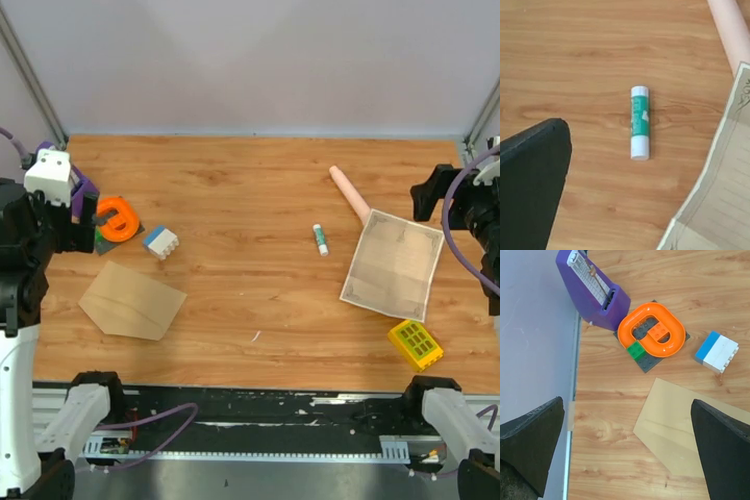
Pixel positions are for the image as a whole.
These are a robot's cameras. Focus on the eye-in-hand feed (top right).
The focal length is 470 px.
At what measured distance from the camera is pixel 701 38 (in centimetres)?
55.2

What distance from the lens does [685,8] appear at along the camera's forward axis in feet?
1.880

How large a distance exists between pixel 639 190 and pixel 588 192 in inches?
2.22

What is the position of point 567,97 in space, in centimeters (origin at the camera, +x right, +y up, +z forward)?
(-6.6, 3.4, 58.4)

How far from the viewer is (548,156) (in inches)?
5.55

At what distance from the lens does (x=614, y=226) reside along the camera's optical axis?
514 millimetres

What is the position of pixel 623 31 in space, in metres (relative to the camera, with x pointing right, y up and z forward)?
(0.000, 0.118, 0.591)

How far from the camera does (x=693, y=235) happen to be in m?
0.465

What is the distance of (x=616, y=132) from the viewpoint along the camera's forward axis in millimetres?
549

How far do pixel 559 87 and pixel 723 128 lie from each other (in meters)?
0.216

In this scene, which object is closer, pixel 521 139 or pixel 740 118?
pixel 521 139

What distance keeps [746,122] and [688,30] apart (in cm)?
15.4

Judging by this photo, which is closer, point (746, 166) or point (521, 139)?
point (521, 139)

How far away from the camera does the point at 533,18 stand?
2.109ft

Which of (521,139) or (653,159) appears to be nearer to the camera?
(521,139)

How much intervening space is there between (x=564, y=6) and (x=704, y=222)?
1.113 feet

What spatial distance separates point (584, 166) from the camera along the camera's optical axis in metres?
0.547
